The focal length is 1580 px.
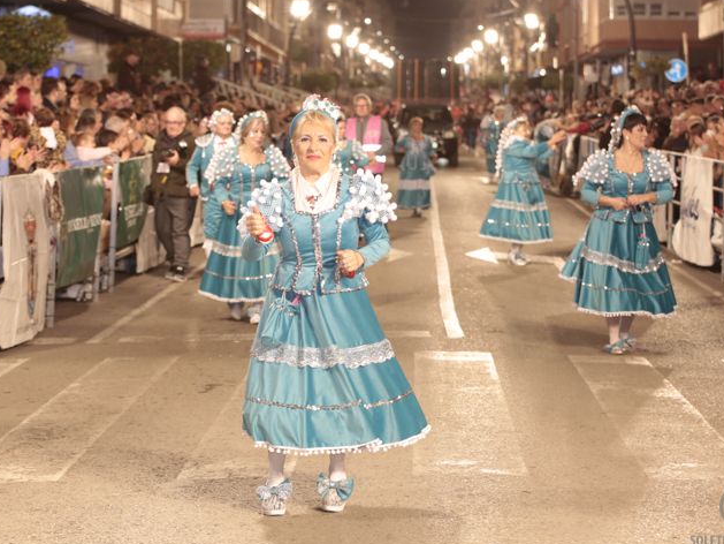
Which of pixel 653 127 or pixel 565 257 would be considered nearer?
pixel 565 257

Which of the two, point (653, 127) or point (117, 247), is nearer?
point (117, 247)

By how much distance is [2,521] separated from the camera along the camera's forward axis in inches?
282

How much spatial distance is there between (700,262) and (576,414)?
9.58 m

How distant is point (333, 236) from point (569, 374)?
4.55 metres

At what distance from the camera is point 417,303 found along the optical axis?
1566 centimetres

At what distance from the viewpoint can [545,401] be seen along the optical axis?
10.4 metres

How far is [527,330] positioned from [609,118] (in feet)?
36.7

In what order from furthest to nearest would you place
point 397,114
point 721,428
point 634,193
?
1. point 397,114
2. point 634,193
3. point 721,428

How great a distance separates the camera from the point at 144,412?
996 cm

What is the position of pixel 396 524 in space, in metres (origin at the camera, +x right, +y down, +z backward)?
(0.16, 1.14, -7.15)

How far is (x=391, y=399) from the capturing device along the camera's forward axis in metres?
7.35

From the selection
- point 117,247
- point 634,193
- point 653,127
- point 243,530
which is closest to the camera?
point 243,530

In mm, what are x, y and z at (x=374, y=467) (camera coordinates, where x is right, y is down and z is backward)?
(67, 1029, -8361)

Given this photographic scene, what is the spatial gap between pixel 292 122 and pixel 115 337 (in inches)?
251

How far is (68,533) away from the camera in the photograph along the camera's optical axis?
22.8ft

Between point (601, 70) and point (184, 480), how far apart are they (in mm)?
66917

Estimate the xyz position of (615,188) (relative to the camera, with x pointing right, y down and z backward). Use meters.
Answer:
(2.04, -0.67, -12.81)

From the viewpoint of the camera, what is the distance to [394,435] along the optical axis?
731 centimetres

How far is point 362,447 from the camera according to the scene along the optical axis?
722 centimetres

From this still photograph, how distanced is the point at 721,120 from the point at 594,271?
26.5 feet

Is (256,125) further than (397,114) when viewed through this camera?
No

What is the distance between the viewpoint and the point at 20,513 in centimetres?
731
